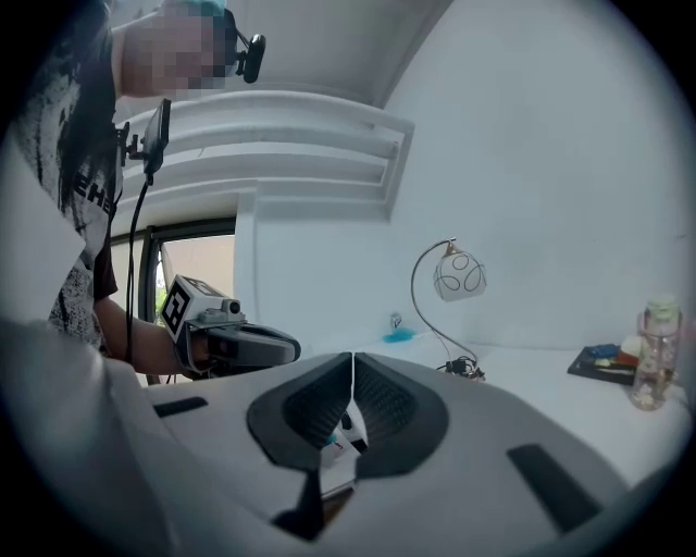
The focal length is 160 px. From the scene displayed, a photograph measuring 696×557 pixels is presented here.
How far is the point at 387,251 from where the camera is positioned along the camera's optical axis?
1139mm

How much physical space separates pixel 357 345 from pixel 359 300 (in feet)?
0.899

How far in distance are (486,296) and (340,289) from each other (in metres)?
0.746

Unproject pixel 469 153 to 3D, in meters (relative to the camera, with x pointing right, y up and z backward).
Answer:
(0.511, 0.523, -0.519)

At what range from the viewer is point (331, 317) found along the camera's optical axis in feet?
3.058

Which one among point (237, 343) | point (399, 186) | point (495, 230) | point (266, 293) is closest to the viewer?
point (237, 343)

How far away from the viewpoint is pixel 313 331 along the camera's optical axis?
34.82 inches

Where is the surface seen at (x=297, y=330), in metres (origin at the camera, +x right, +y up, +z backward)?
(-0.295, -0.304, -0.857)

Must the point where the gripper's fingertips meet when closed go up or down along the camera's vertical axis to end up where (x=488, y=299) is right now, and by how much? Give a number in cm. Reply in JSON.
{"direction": "down", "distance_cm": 4.7}

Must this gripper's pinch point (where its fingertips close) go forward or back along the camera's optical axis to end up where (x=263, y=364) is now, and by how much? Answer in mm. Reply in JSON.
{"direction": "forward", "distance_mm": 40}

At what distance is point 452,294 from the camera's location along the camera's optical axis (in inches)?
13.41

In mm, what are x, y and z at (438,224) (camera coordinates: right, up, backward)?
(451, 259, -763)

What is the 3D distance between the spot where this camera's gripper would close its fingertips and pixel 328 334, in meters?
0.862

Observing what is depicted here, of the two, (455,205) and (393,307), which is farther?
(393,307)

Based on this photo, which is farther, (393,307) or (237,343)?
(393,307)

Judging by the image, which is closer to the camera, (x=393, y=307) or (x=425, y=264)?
(x=425, y=264)

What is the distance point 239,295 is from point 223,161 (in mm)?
863

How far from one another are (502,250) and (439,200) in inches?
15.80

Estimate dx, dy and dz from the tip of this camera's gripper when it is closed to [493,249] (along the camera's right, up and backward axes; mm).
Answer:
(558, 152, -408)

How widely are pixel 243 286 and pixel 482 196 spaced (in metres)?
1.189

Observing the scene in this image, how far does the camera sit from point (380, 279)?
1.081m

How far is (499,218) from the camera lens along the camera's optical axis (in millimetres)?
469

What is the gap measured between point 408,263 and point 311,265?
23.91 inches

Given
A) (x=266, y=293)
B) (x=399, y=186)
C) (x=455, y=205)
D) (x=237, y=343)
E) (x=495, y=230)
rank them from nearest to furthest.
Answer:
1. (x=237, y=343)
2. (x=495, y=230)
3. (x=455, y=205)
4. (x=266, y=293)
5. (x=399, y=186)

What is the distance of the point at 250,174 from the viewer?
2.931 ft

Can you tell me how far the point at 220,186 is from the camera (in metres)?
0.802

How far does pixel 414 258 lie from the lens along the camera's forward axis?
96.3 centimetres
